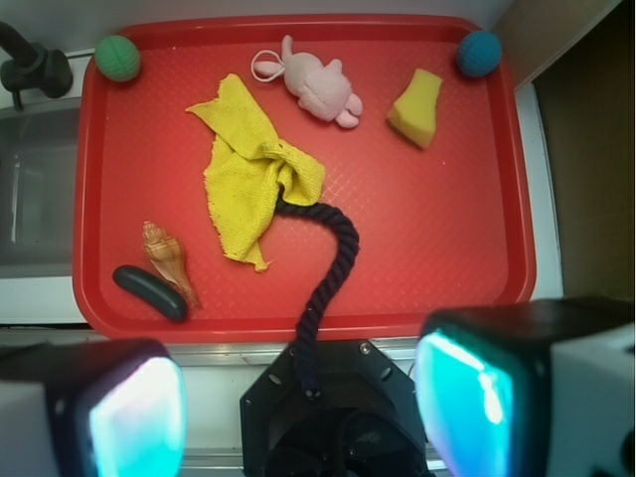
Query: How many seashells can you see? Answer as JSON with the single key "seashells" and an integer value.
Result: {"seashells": 1}
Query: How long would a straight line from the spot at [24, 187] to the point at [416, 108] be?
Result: About 40.2 cm
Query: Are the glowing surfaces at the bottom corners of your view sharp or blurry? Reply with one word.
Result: Blurry
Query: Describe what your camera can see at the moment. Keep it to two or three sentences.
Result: A red tray holds a yellow cloth, a dark twisted rope, a pink plush toy, a yellow block, a spiral seashell, a dark green elongated object and a couple of small balls. My gripper shows at the bottom of the view, with a glowing cyan pad on each side. Part of a grey sink and a black fixture are visible at the left.
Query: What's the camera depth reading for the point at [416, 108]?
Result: About 29.2 cm
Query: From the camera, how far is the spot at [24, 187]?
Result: About 32.2 cm
